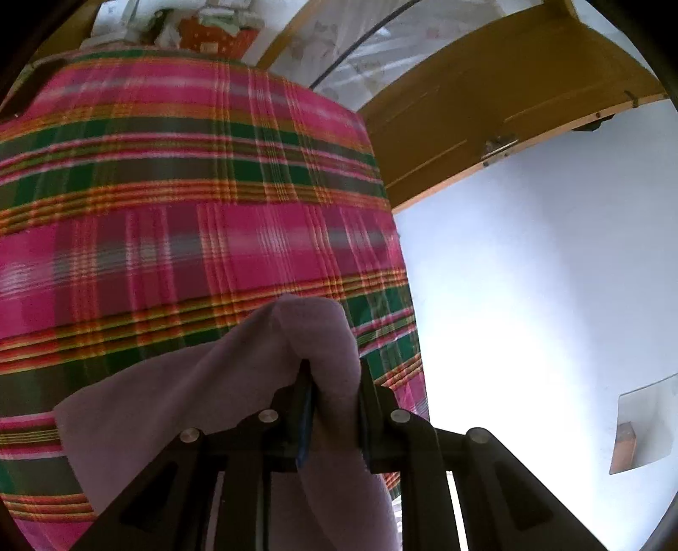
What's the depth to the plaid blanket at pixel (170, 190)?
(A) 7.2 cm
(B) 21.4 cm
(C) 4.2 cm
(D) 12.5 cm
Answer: (B)
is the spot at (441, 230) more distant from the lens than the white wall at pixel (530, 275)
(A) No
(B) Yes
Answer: (B)
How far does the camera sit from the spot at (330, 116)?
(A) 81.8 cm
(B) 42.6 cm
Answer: (B)
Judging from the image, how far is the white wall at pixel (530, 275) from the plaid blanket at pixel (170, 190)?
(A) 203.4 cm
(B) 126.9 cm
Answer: (B)
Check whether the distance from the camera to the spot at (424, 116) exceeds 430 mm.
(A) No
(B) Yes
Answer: (B)
